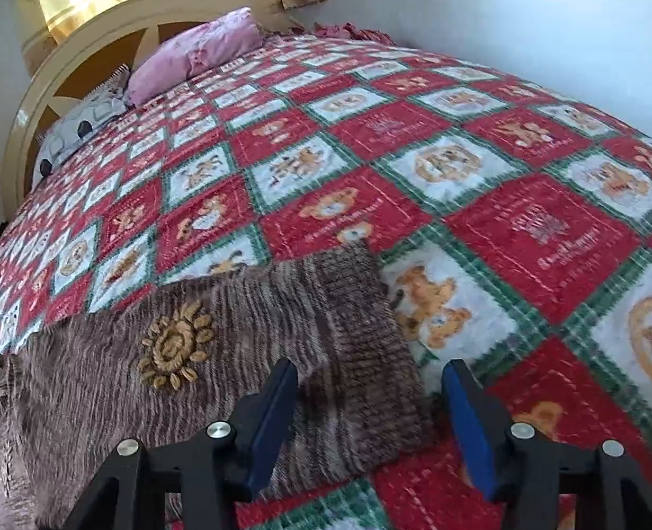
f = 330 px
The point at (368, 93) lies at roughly 36.9 cm from the camera.
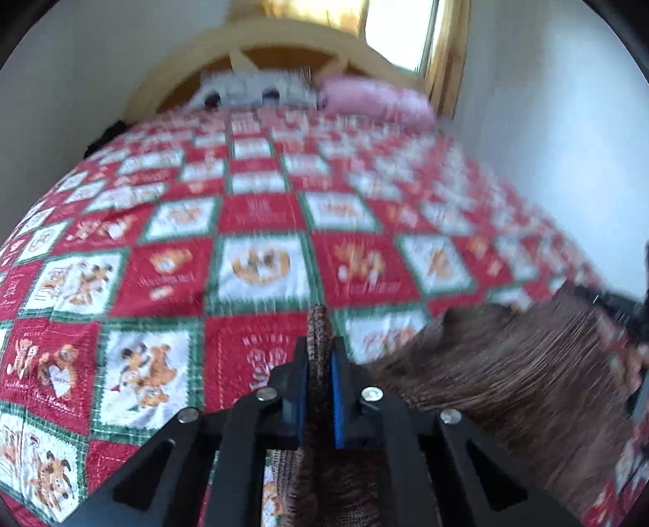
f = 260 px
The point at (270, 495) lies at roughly 9.4 cm from the camera.
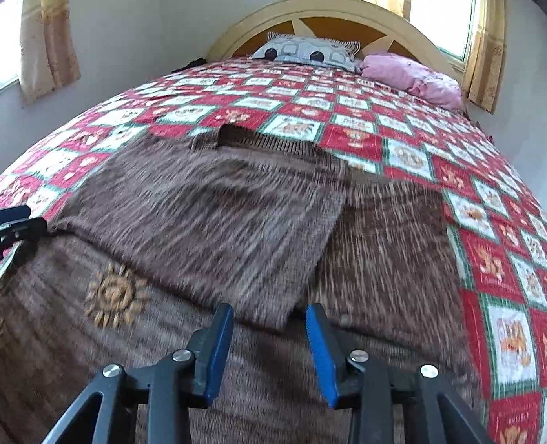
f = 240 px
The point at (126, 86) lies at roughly 132.9 cm from the camera.
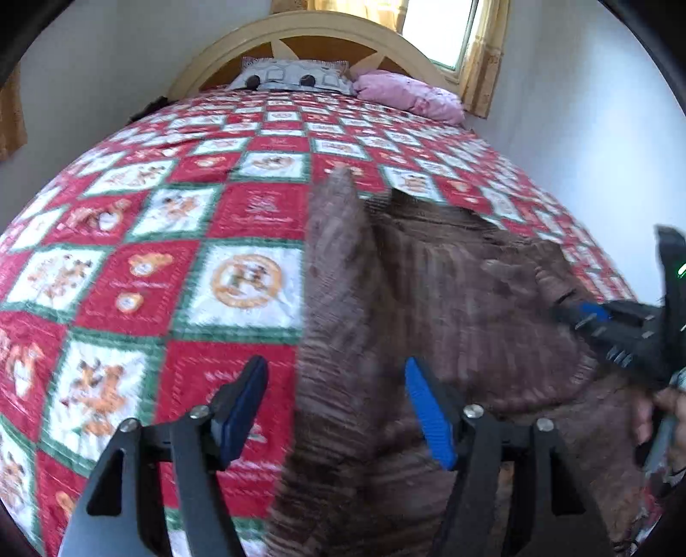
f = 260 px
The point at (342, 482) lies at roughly 9.4 cm from the camera.
